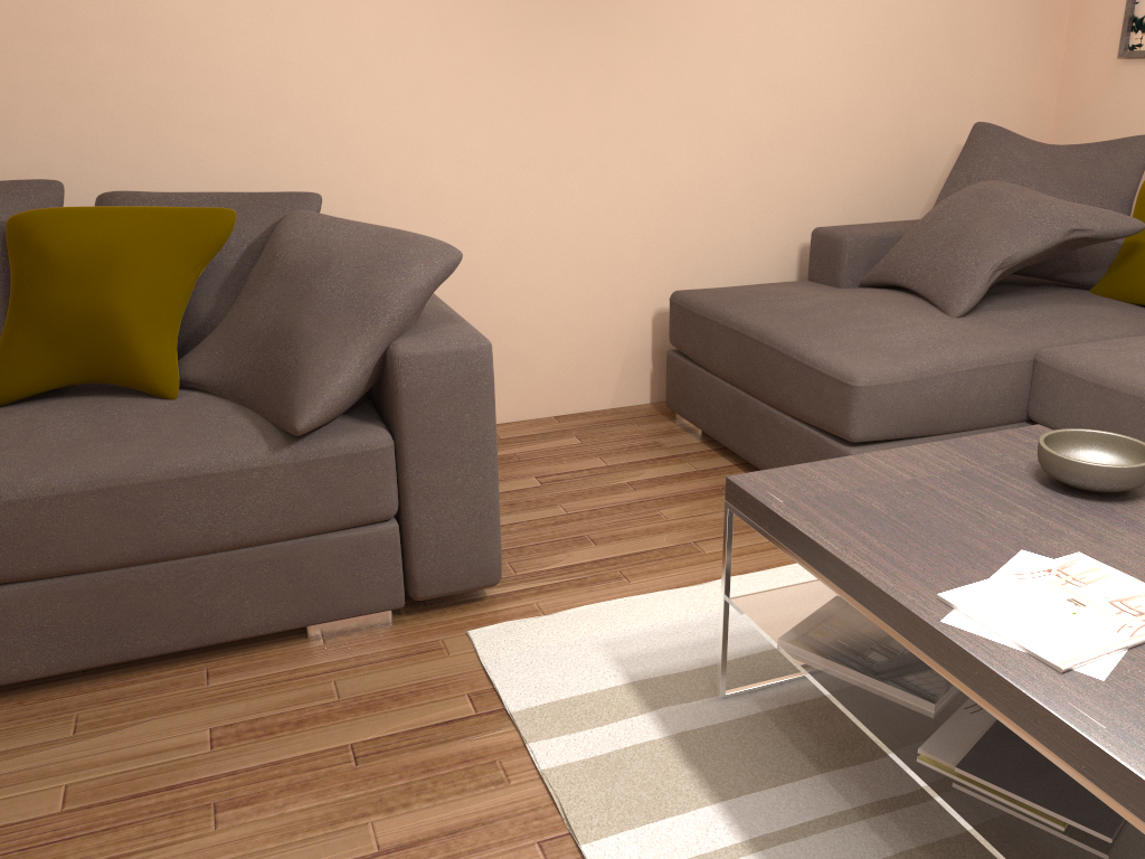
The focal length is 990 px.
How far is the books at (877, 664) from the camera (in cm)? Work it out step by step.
Endpoints: (806, 617), (934, 717)
Physical size ≈ 32.7 cm
Size in pixels = sqrt((934 - 806)^2 + (717 - 617)^2) = 162 px
Depth = focal length * physical size / size in pixels = 990 * 32.7 / 162 = 199.8 cm
